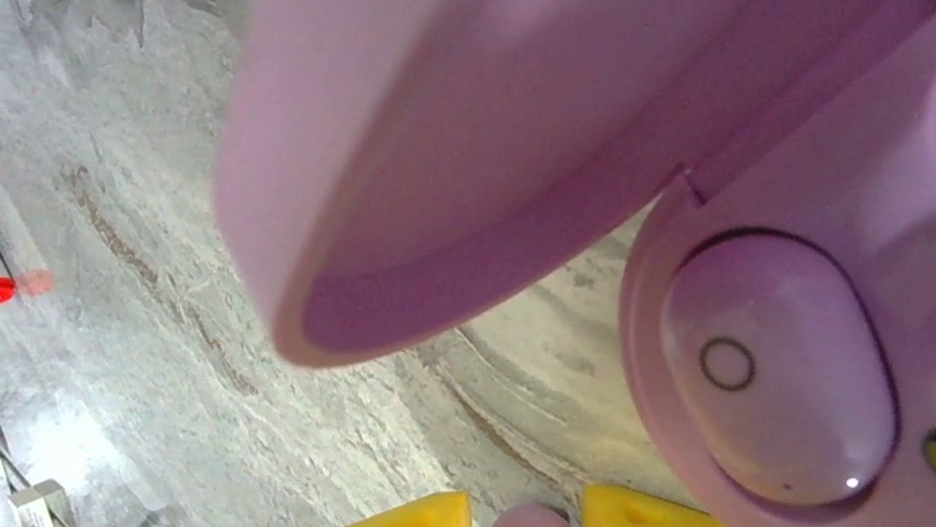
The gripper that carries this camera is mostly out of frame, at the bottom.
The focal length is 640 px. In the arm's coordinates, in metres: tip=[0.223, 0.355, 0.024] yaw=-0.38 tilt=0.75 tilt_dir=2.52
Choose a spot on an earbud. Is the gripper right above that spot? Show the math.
Earbud: at (769, 342)
Spot straight below the gripper: (528, 519)
Error right in the image ≈ 0.038 m
Error up in the image ≈ 0.042 m
Image right, in the arm's axes = (cos(yaw), sin(yaw)) = (cos(-0.38), sin(-0.38)) = (0.929, -0.371)
Image up, in the arm's axes = (-sin(yaw), cos(yaw)) = (0.371, 0.929)
Move = error right × image right + error up × image up = 0.038 × (0.929, -0.371) + 0.042 × (0.371, 0.929) = (0.051, 0.025) m
Target = tip + move = (0.223, 0.355) + (0.051, 0.025) = (0.274, 0.380) m
Length of the move = √(0.051² + 0.025²) = 0.057 m
Lined up (within 0.02 m)? 0.057 ≥ 0.02, so no
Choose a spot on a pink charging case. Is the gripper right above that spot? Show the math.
Pink charging case: at (878, 453)
Spot straight below the gripper: (528, 519)
Error right in the image ≈ 0.046 m
Error up in the image ≈ 0.034 m
Image right, in the arm's axes = (cos(yaw), sin(yaw)) = (cos(-0.38), sin(-0.38)) = (0.929, -0.371)
Image up, in the arm's axes = (-sin(yaw), cos(yaw)) = (0.371, 0.929)
Move = error right × image right + error up × image up = 0.046 × (0.929, -0.371) + 0.034 × (0.371, 0.929) = (0.055, 0.015) m
Target = tip + move = (0.223, 0.355) + (0.055, 0.015) = (0.278, 0.370) m
Length of the move = √(0.055² + 0.015²) = 0.057 m
Lined up (within 0.02 m)? 0.057 ≥ 0.02, so no
